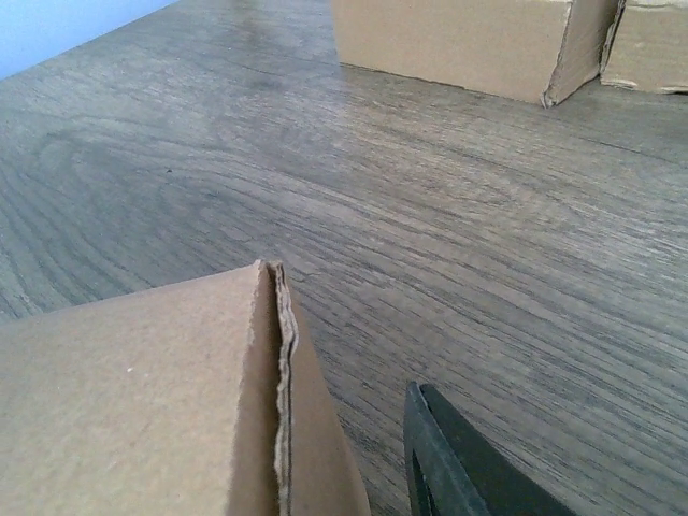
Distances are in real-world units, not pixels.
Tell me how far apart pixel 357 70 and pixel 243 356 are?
1.073ft

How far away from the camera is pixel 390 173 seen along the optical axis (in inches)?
9.56

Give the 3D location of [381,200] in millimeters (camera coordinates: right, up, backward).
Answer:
(21, 31, -228)

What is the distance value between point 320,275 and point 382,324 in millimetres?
40

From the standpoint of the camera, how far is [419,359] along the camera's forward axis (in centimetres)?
16.2

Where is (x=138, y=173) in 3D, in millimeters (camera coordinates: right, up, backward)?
(-141, 58, -289)

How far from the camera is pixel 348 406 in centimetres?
15.3

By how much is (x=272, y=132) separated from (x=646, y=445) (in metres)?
0.265

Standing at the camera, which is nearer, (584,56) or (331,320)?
(331,320)

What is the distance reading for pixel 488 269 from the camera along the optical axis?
0.607ft

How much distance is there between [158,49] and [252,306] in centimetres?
49.5

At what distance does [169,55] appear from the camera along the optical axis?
0.443 meters

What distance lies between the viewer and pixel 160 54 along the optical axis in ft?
1.475

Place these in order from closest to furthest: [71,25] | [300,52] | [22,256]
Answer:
[22,256]
[300,52]
[71,25]

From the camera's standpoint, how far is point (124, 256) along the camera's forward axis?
0.232 m

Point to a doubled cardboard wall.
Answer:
[282, 376]

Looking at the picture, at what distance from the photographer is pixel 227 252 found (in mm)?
220

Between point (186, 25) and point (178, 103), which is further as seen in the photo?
point (186, 25)
